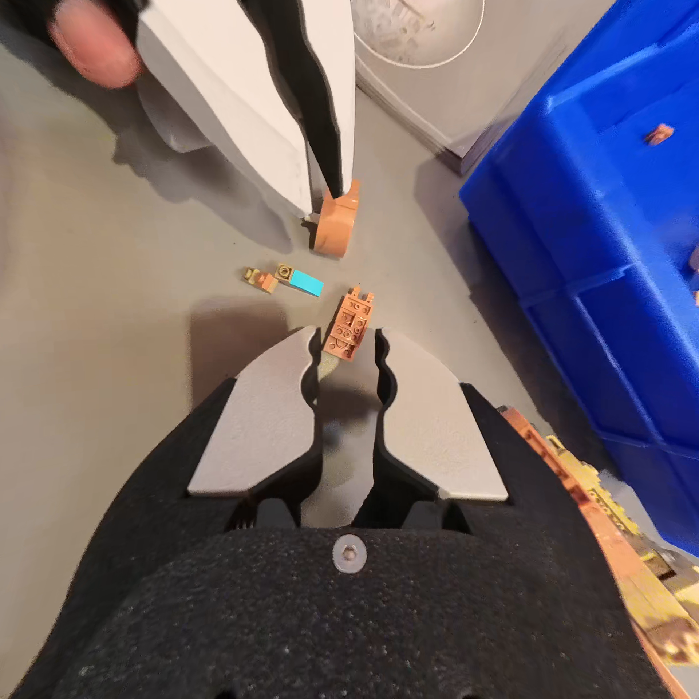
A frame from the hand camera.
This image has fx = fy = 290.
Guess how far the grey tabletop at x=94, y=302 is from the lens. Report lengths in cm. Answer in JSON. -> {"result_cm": 14.2}
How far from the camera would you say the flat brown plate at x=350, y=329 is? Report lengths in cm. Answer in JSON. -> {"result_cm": 14.8}
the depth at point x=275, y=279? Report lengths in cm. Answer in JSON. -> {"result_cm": 14.9}
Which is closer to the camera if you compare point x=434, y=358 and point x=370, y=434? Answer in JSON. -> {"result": "point x=434, y=358"}
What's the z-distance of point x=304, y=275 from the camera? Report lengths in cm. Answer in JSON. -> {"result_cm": 15.1}
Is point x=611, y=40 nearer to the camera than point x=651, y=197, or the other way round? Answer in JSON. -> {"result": "point x=611, y=40"}
